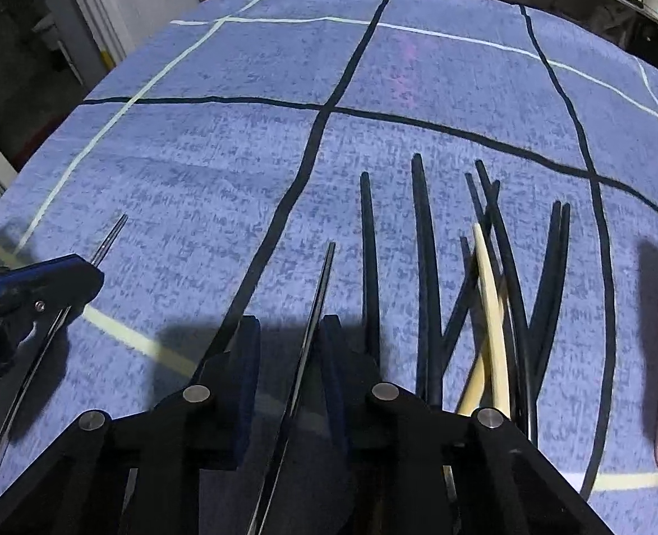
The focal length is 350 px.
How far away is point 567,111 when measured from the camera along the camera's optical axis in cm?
18.4

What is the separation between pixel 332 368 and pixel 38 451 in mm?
144

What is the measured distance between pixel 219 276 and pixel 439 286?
9.1 cm

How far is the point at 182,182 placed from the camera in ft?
0.555

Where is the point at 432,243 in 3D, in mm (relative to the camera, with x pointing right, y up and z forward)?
(45, 10, 144)

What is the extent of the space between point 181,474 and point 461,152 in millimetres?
181

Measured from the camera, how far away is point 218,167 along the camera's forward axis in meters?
0.173

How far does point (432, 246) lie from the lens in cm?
14.3

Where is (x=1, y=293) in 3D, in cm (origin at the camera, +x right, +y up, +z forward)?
(-12.9, -1.4, 9.1)

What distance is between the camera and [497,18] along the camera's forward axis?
0.264 m

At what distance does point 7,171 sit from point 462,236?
1.056 meters

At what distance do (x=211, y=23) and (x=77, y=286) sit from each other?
0.316 metres

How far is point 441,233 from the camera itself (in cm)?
14.6

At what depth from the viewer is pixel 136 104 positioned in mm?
216

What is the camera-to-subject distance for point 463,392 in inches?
4.49

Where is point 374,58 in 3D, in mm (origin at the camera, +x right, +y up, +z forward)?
(38, 152, 221)

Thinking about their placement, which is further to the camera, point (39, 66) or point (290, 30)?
point (39, 66)

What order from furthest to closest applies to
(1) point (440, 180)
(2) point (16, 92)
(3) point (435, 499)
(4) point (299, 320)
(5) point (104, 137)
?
(2) point (16, 92)
(5) point (104, 137)
(1) point (440, 180)
(4) point (299, 320)
(3) point (435, 499)

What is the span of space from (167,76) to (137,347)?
0.228m

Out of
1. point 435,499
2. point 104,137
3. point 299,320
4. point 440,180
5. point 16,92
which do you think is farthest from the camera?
point 16,92

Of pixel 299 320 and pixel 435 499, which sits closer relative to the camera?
pixel 435 499

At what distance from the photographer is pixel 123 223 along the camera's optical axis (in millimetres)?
159
